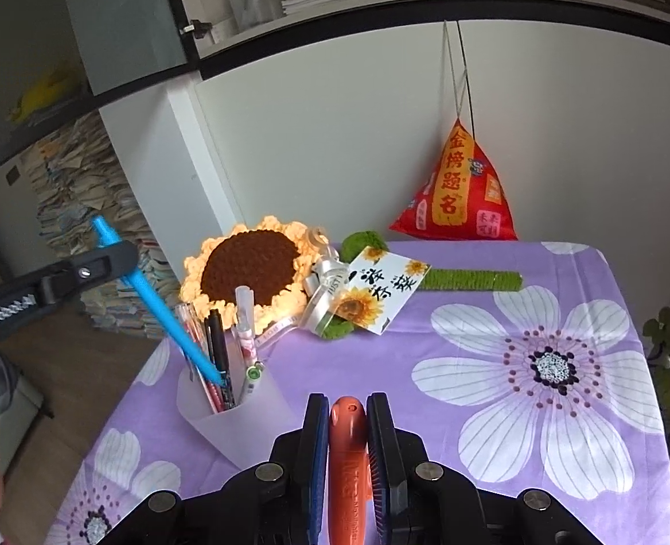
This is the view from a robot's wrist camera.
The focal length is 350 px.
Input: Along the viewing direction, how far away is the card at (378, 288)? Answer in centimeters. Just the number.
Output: 38.7
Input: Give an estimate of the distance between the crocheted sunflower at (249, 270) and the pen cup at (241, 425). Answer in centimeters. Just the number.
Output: 21.7
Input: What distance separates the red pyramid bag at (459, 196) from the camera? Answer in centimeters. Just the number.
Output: 49.8
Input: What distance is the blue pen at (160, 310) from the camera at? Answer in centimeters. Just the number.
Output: 19.5
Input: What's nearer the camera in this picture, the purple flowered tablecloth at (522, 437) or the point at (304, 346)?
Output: purple flowered tablecloth at (522, 437)
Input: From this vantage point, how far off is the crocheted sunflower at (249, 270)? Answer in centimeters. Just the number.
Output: 40.9
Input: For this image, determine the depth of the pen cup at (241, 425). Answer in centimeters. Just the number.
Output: 22.4
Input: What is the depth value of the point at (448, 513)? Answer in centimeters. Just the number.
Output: 5.7
